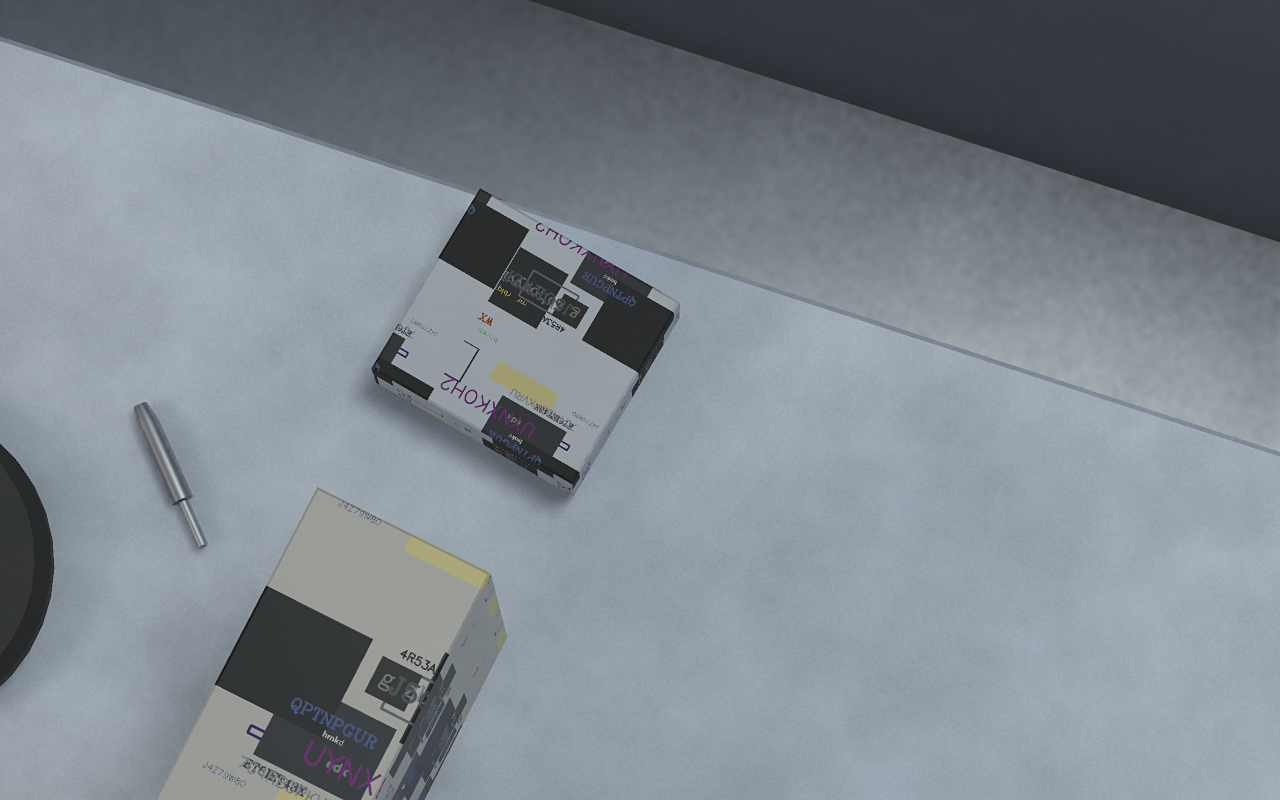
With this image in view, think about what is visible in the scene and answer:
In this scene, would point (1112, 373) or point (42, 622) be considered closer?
point (42, 622)

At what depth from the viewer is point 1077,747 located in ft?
4.92

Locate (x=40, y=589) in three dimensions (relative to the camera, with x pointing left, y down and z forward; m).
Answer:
(0.204, 0.064, 1.493)

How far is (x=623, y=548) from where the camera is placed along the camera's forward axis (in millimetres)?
1512

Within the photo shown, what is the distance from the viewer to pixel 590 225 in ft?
7.54

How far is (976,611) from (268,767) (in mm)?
292

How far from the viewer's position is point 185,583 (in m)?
1.51

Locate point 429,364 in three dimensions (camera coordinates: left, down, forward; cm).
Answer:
(7.2, -1.2, 149.3)

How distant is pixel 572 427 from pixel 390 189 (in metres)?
0.11

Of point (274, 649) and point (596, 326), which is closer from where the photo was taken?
point (274, 649)

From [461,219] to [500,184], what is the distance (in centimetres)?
80.1

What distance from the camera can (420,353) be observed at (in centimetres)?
149.4

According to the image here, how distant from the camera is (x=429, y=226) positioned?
1532 millimetres

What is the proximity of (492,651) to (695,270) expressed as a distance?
0.16m

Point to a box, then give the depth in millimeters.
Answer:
(526, 342), 1494 millimeters

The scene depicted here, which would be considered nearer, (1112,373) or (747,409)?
(747,409)

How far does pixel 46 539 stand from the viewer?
58.96 inches

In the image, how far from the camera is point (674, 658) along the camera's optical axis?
1506 mm
